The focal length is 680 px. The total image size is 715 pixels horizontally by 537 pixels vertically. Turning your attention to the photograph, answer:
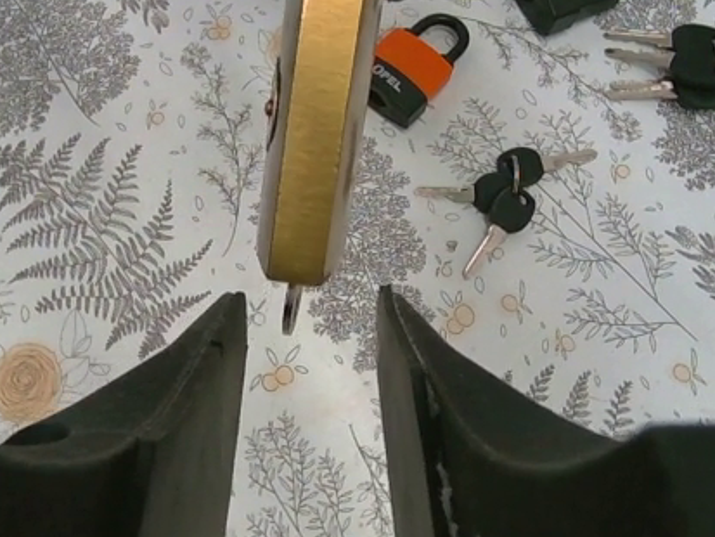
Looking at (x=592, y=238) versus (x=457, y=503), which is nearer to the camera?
(x=457, y=503)

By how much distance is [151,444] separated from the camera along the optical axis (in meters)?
0.070

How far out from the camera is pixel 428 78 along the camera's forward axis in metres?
0.363

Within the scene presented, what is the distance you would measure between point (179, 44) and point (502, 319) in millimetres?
243

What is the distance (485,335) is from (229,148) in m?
0.171

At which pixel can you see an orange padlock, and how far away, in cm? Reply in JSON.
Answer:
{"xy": [407, 71], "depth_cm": 36.0}

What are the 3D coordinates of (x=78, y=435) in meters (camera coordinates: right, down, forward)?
(-0.030, 0.018, 0.073)

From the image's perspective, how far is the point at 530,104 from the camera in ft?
1.246

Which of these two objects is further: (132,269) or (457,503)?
(132,269)

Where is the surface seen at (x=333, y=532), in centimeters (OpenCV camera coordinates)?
(-1.2, 12.4, 32.8)

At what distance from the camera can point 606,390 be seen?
0.343 m

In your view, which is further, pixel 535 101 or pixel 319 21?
pixel 535 101

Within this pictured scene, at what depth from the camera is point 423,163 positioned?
372mm

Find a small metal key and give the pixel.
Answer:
[291,312]

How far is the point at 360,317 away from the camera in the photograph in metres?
0.352

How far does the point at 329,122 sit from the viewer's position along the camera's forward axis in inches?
3.87

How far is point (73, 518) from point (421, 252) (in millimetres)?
316

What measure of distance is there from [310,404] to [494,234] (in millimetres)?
129

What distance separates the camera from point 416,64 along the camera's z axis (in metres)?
0.362
